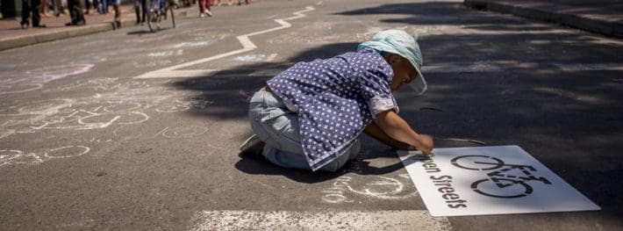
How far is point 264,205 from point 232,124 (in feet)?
5.15

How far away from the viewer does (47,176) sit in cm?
296

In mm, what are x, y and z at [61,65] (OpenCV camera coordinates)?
(-3365, -674, 7500)

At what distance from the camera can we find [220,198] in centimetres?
257

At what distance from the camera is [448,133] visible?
11.5 feet

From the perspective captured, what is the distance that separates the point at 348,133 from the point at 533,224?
956 mm

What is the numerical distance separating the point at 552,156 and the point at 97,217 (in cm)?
228

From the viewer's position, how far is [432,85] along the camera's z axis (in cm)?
498

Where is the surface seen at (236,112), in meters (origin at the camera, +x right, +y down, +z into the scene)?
(-0.58, -0.02, 4.30)

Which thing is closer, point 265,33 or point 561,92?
point 561,92

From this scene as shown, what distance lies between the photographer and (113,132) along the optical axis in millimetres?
3836

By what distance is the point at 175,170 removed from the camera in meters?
2.97

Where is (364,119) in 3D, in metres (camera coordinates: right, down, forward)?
(0.27, 0.02, 2.78)

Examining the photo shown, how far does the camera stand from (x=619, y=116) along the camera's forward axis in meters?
3.72

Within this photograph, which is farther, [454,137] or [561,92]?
[561,92]

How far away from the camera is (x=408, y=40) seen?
109 inches

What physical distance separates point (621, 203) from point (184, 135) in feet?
8.34

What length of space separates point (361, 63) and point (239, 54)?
17.0 ft

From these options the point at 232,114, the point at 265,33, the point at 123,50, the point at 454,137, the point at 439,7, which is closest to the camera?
the point at 454,137

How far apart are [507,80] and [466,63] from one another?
3.32 feet

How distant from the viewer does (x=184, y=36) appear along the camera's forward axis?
1070 cm

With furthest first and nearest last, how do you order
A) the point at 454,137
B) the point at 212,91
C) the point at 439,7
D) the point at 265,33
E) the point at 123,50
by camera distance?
the point at 439,7
the point at 265,33
the point at 123,50
the point at 212,91
the point at 454,137

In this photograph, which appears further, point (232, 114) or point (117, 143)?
point (232, 114)
